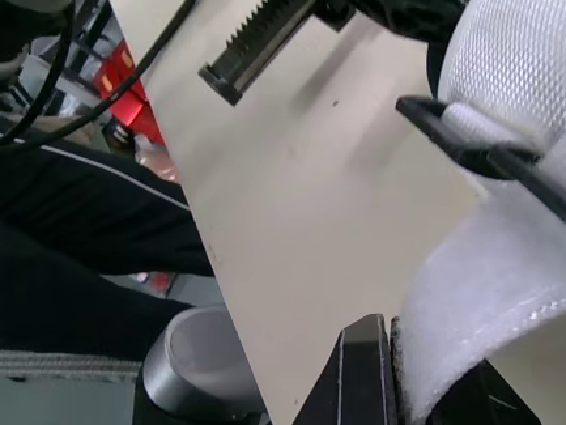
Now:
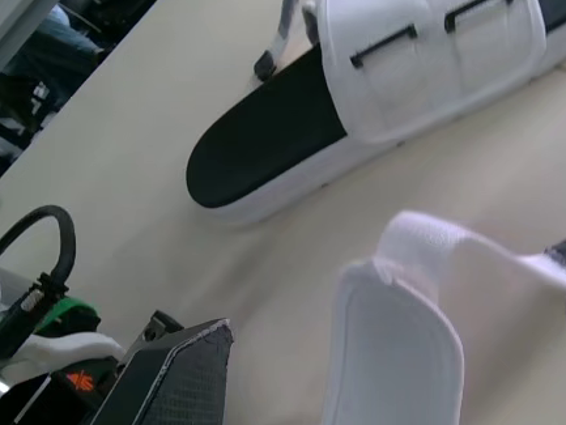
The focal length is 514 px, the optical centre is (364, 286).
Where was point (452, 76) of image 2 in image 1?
out of view
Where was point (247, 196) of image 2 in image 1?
out of view
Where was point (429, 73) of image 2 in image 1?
out of view
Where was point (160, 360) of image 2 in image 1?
on the gripper
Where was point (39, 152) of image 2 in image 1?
out of view
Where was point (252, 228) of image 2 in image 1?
out of view
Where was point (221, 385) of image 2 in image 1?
on the gripper
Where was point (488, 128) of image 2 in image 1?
out of view
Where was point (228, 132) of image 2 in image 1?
out of view
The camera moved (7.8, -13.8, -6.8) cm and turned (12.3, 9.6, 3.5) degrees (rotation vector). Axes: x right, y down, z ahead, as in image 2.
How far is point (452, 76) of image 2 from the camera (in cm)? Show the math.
Match in image 1: out of view, so can't triangulate
Depth ≈ 26.0 cm
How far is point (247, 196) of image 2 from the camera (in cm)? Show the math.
Match in image 1: out of view, so can't triangulate
Depth ≈ 30.3 cm
